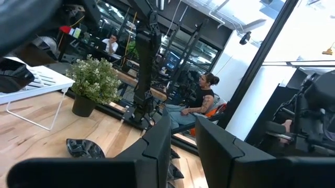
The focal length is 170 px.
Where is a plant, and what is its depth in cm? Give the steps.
Position in the image: (95, 80)
Opposite edges: (85, 60), (103, 103)
Size in pixels = √((103 - 85)² + (103 - 60)²) = 47 px
True size ≈ 15.6 cm
Distance = focal length · true size / size in pixels = 170 · 15.6 / 47 = 56.4 cm
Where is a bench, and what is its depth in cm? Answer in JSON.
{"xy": [93, 130], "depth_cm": 58.0}
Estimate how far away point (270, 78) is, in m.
3.577
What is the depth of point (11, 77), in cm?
25.8
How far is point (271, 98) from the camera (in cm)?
274.4
